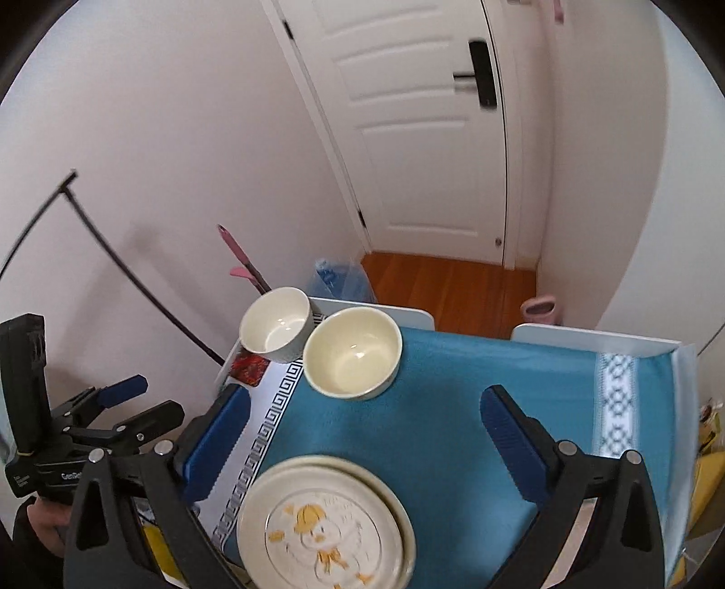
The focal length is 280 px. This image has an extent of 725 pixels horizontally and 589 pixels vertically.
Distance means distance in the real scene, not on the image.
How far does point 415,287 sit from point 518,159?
2.609 ft

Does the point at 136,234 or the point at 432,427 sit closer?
the point at 432,427

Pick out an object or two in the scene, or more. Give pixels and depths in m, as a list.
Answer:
- teal cloth [453,408]: 0.282 m

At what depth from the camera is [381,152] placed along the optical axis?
109.3cm

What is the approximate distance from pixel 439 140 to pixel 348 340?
39.15 inches

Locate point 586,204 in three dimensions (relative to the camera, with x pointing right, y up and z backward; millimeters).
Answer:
(530, 245, -455)

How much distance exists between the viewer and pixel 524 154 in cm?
84.0

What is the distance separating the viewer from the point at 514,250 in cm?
123.7

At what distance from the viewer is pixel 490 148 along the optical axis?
34.91 inches

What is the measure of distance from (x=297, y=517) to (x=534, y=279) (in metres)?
1.418

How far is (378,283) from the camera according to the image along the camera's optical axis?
1469 millimetres

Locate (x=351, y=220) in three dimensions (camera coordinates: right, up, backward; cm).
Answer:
(-4.5, 47.9, -144.7)

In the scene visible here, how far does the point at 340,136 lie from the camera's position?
1.077 m

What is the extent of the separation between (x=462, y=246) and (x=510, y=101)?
0.798 meters

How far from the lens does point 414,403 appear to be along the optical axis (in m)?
0.299

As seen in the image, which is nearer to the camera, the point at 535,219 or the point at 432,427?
the point at 432,427

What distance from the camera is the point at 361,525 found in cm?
22.3

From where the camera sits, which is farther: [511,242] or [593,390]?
[511,242]
